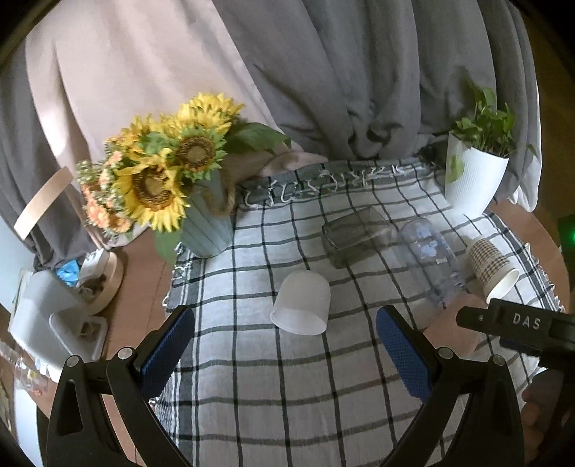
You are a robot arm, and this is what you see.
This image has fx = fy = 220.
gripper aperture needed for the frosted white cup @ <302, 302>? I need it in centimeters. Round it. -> 6 cm
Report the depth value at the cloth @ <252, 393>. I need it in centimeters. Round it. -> 23 cm
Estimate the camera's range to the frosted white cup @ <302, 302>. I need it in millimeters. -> 237 mm
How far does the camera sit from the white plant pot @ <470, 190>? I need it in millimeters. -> 308 mm
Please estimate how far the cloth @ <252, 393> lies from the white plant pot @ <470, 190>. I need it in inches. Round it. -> 20 in
